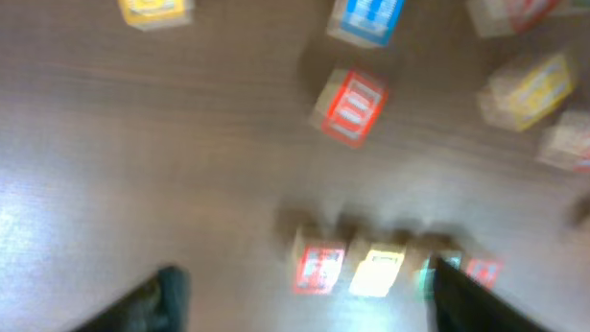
Query: When you look at this photo, can you tell me which of the two, the surface at (126, 212) or the surface at (166, 280), is positioned farther away from the camera that took it? Tell me briefly.
Result: That would be the surface at (126, 212).
Query: What's the distance from my viewpoint to the surface at (66, 17)? A rough figure will do. Tell me briefly.
Result: Approximately 178 millimeters.
Query: Which is nearest the camera out of the surface at (495, 205) and the surface at (114, 31)? Tell me briefly.
Result: Should be the surface at (114, 31).
Query: How far from the camera would you say the surface at (121, 51) is? A rough figure will do. Tell me briefly.
Result: The surface at (121, 51) sits about 188 millimeters away.
Query: Distance of the surface at (112, 283) from camera < 500 millimeters?
Result: yes
